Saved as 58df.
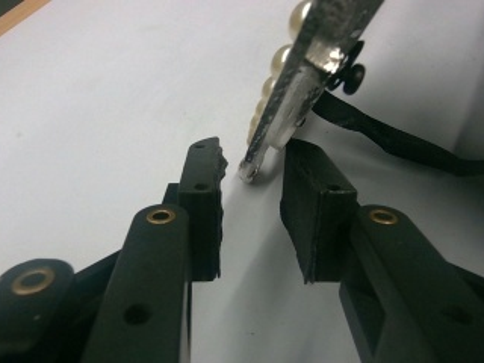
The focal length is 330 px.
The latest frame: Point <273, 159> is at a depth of 154 mm.
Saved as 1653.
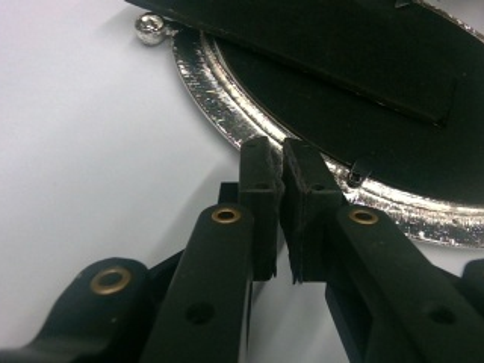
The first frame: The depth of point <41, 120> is 202 mm.
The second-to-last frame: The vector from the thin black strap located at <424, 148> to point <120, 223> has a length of 138 mm.
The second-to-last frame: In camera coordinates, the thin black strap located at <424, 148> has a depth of 143 mm.
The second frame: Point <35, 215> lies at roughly 101 mm from the camera.
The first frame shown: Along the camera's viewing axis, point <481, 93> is 155 mm out.
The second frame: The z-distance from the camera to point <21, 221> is 99 mm.
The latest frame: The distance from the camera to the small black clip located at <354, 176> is 103 mm.
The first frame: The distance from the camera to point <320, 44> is 66 mm.
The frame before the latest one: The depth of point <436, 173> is 136 mm.
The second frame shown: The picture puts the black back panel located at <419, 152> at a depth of 109 mm.
